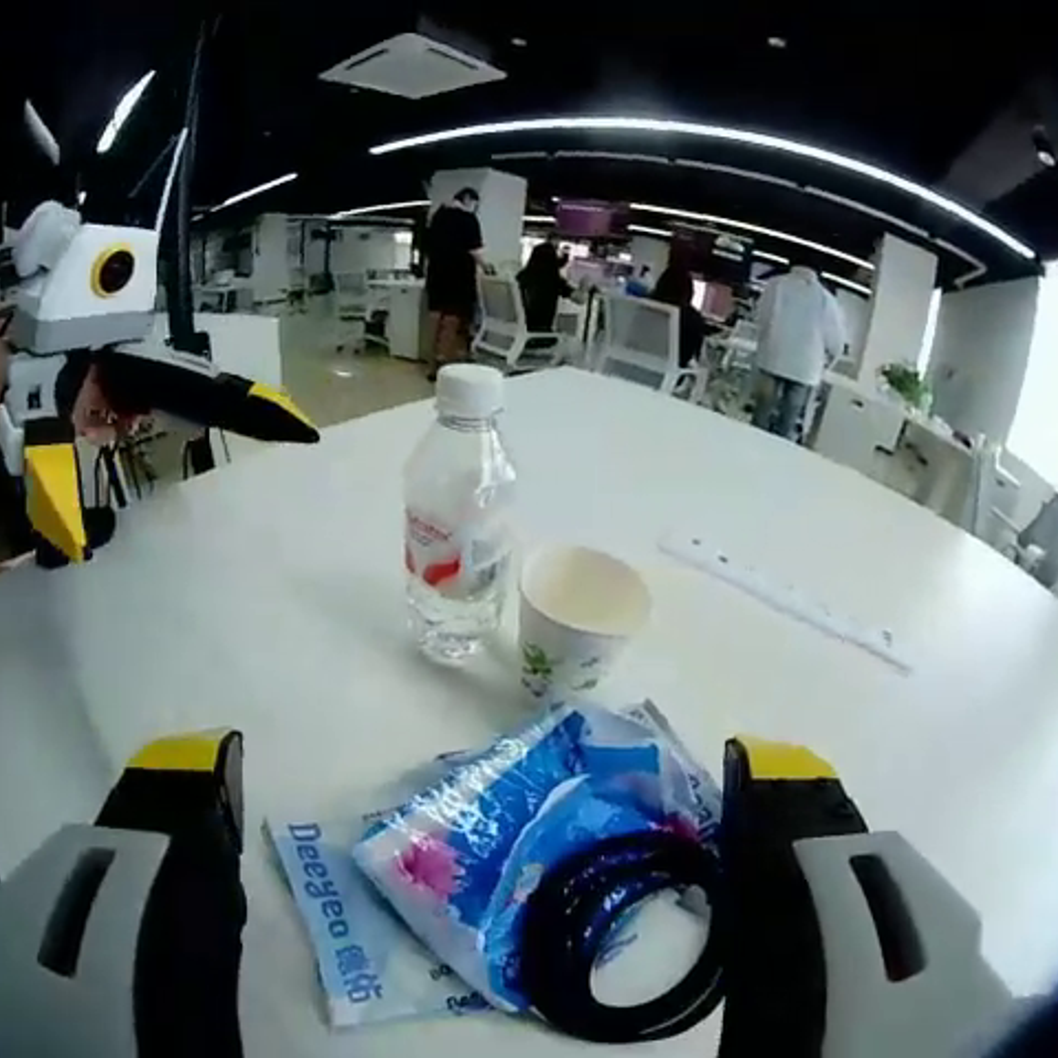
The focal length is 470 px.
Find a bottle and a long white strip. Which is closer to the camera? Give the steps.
Bottle: at (457, 525), depth ~ 22.4 cm
Long white strip: at (787, 602), depth ~ 35.6 cm
Comparison: 22.4 < 35.6
Answer: bottle
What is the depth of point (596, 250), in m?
2.992
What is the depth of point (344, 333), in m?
4.342
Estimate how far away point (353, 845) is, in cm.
17.3
